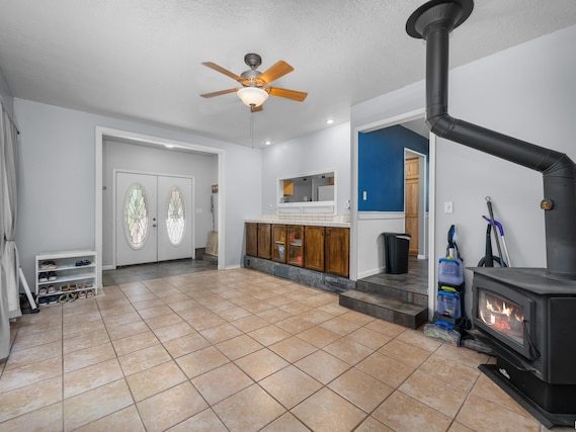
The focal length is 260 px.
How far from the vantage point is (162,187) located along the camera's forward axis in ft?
20.3

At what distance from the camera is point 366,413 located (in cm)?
160

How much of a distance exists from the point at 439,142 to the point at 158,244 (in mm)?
5971

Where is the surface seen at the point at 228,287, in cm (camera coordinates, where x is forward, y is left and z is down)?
(419, 97, 116)

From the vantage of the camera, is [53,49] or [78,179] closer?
[53,49]

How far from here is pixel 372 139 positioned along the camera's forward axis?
3981 millimetres

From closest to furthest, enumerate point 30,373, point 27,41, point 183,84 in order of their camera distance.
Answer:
point 30,373 < point 27,41 < point 183,84

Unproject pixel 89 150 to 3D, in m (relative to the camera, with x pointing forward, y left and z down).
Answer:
(3.96, 3.06, -1.01)

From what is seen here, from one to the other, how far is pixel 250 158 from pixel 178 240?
8.98 ft

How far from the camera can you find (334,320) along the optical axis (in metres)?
2.99

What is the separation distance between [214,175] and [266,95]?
480 cm

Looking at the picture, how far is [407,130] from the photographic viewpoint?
4826 mm

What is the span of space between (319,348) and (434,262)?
162 centimetres

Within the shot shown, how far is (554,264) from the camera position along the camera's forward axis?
1.80 metres

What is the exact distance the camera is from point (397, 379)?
1.93 m

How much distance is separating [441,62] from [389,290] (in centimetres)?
253

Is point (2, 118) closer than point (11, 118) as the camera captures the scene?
Yes

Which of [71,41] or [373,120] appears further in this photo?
[373,120]

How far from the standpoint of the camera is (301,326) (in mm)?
2823

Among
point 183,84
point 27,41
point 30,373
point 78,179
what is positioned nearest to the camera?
point 30,373

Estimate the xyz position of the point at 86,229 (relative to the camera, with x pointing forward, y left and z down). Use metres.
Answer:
(3.92, 3.08, 0.20)

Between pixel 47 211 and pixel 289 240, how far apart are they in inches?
146

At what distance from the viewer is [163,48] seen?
2402mm
